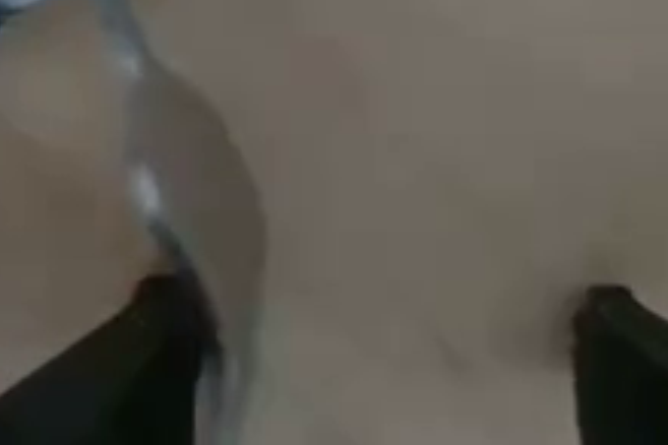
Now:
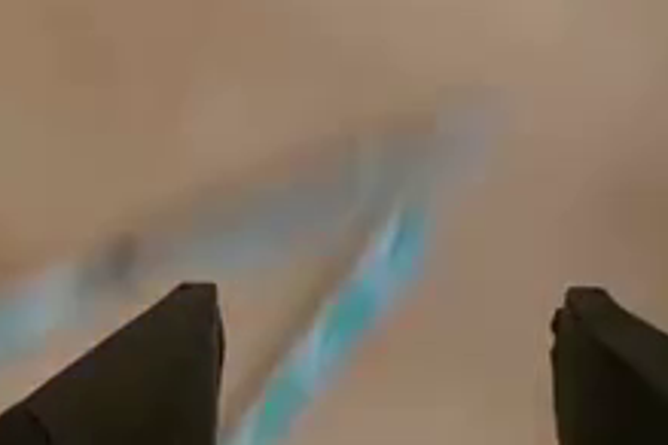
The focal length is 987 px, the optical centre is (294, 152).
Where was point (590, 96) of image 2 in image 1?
out of view
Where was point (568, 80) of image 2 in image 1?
out of view
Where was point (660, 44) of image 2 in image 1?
out of view
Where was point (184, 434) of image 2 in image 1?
on the gripper
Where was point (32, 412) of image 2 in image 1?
on the gripper
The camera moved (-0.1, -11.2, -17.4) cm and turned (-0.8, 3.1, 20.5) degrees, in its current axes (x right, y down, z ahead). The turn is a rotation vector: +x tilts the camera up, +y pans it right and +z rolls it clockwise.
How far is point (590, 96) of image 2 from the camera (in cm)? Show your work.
Same point in image 1: out of view, so can't triangulate
Depth by eye ≈ 24.7 cm
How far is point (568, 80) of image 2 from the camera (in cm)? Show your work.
Same point in image 1: out of view, so can't triangulate
Depth by eye ≈ 24.5 cm
